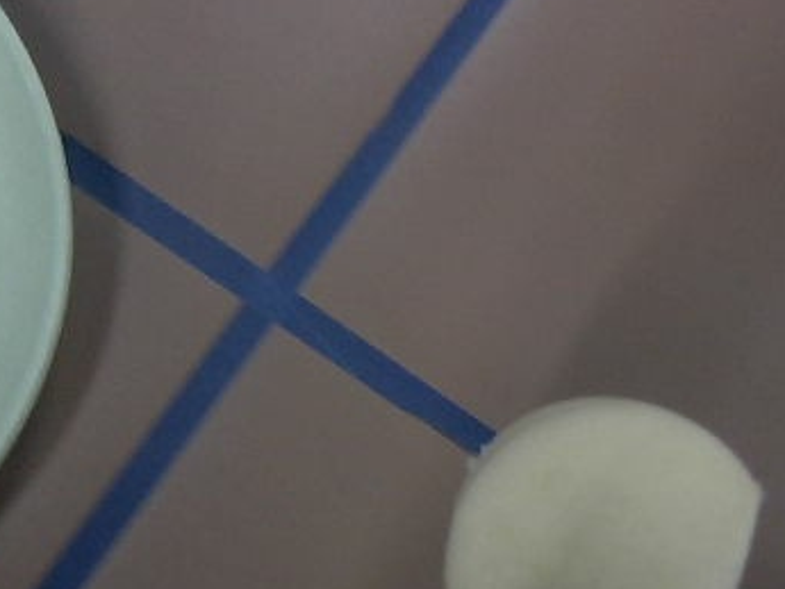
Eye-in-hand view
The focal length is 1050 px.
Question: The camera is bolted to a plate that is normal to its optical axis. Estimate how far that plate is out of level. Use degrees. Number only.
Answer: 13

